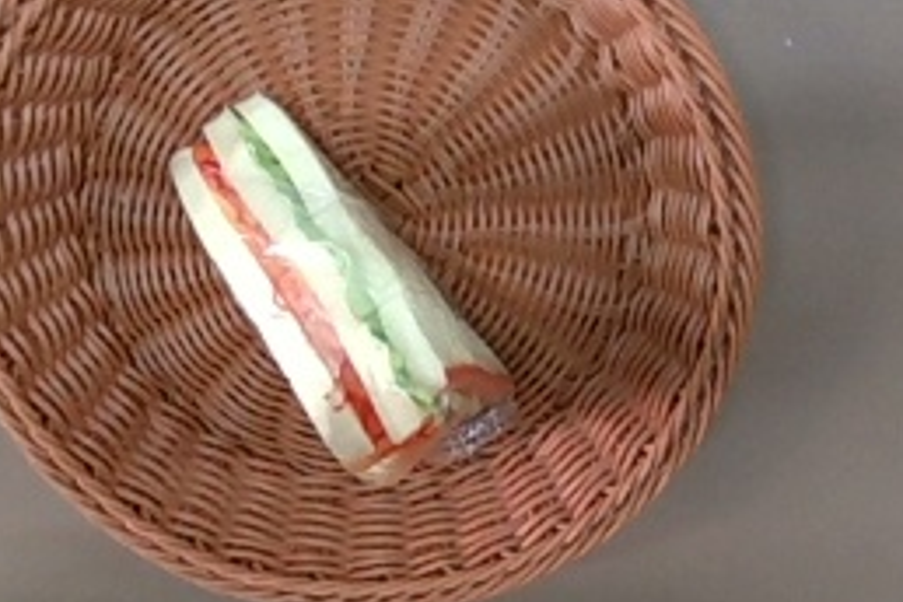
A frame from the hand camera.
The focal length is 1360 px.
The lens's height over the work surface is 52.9 cm.
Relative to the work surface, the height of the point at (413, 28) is 1.6 cm.
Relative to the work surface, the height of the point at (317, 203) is 6.8 cm.
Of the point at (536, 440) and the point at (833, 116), the point at (536, 440) is higher.
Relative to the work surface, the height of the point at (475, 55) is 1.7 cm.
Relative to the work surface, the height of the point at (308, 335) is 10.0 cm.
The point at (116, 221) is 1.5 cm above the work surface.
